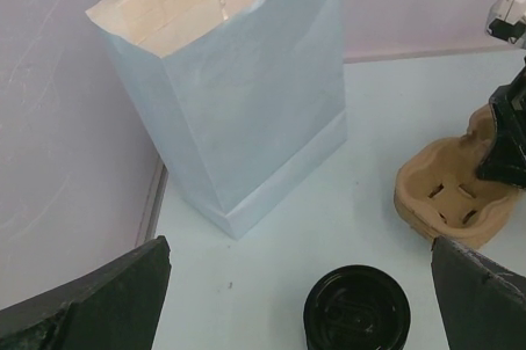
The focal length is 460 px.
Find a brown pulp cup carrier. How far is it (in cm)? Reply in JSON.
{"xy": [442, 198], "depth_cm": 49.9}
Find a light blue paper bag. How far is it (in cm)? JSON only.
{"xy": [225, 50], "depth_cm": 36.5}
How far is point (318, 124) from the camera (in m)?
0.543
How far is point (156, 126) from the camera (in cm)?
43.6
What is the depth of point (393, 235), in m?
0.522
